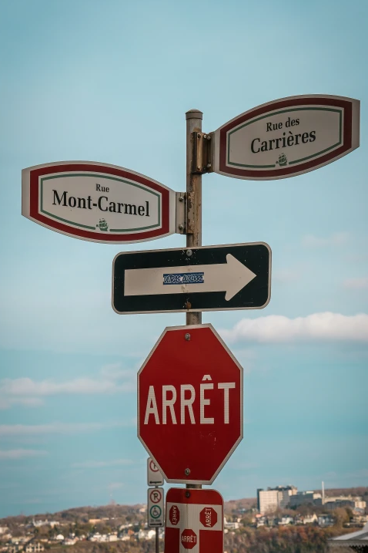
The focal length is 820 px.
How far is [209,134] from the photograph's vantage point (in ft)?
14.0

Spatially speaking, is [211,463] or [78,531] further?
[78,531]

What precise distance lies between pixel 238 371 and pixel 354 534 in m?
13.0

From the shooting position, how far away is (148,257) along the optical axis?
3983mm

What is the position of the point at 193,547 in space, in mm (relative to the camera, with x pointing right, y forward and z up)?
(42, 3624, -1186)

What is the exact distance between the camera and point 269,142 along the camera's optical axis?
4.13m

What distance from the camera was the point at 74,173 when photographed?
4.06 m

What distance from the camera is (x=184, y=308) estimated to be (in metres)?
3.83

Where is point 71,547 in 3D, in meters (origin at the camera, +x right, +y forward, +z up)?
(-4.57, 33.71, -11.02)

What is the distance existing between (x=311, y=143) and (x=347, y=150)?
0.61 ft

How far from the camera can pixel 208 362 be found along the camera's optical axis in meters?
3.67

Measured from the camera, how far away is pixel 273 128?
4120 mm

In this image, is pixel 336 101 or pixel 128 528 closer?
pixel 336 101

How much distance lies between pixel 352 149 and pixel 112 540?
32.2 meters

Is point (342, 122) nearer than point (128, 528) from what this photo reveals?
Yes

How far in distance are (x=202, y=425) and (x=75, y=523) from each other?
28.6m

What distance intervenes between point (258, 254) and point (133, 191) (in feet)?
2.67

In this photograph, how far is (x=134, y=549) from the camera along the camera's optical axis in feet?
104

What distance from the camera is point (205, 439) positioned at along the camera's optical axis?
3.62 m

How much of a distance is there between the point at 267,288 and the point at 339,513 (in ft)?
81.8

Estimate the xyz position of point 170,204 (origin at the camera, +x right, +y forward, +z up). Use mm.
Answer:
(-68, 4146, 364)
